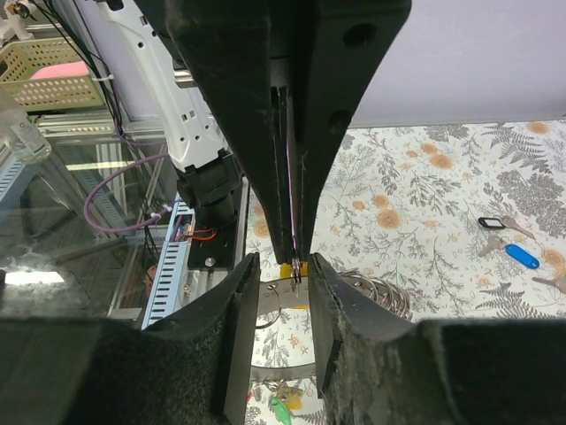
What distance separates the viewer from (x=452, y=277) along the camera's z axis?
494 millimetres

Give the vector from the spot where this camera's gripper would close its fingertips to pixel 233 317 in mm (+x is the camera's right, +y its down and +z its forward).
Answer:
(-12, 6, -67)

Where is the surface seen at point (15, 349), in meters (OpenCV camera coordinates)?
(-0.026, 0.013, 0.033)

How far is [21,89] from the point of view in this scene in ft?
2.630

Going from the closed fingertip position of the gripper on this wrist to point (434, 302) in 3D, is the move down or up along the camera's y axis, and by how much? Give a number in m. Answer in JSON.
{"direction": "down", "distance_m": 0.099}

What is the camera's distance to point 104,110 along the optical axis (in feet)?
2.674

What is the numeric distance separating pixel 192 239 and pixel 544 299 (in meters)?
0.514

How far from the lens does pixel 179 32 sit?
2.85 inches

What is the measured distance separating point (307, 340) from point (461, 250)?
273 millimetres

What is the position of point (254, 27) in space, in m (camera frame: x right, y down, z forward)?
(-0.007, -0.040, 0.073)

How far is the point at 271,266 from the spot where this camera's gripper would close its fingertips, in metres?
0.377

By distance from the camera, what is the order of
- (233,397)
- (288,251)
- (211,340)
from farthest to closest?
(288,251)
(233,397)
(211,340)

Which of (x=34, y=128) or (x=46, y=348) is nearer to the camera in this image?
(x=46, y=348)

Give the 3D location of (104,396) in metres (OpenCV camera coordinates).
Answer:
(-0.017, 0.016, 0.031)

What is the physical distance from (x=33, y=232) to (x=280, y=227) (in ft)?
2.034

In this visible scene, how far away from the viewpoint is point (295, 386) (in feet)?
1.359

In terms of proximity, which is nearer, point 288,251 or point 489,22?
point 288,251

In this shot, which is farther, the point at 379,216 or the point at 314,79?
the point at 379,216

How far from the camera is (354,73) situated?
91mm

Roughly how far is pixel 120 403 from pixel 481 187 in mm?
674

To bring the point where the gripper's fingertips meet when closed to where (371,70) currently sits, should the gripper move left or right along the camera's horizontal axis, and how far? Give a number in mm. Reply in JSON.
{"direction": "right", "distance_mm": 23}

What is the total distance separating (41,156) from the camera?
698 mm

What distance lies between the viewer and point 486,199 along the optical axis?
0.583 metres

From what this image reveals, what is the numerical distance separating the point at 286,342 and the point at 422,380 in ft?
1.440

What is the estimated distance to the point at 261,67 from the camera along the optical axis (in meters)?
0.085

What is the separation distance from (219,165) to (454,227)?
37.6 cm

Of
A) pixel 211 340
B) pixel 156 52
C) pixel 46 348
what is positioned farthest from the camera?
pixel 156 52
